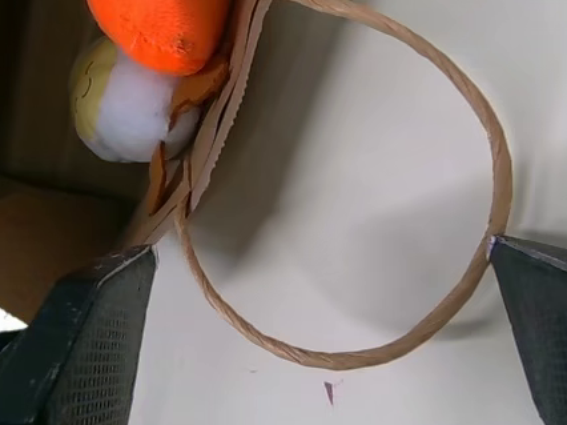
Please tell me whether point (x=284, y=264) or point (x=120, y=257) is farther from the camera. point (x=284, y=264)
Where along the depth axis is point (x=167, y=15), counting from the camera (m)? 0.152
How far is it from point (x=423, y=203) over to point (x=306, y=149) (m)? 0.057
Between point (x=423, y=203) and point (x=300, y=215), which is at greater depth? point (x=300, y=215)
depth of point (x=306, y=149)
(in m) 0.175
Estimate depth: point (x=119, y=29). (in m) 0.158
Judging from the image, how far is point (x=167, y=15) from point (x=119, y=29) (m)? 0.017
